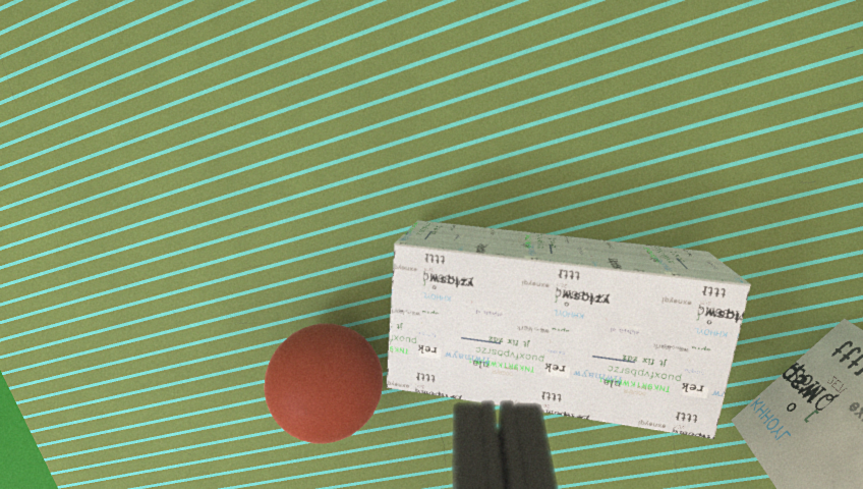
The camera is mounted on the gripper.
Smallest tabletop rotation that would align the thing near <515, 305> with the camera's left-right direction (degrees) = 4
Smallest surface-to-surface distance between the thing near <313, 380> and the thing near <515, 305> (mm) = 12
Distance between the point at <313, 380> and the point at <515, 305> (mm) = 109
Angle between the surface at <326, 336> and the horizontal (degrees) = 77
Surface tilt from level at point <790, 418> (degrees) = 90
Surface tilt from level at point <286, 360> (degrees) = 51
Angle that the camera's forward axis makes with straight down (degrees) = 17
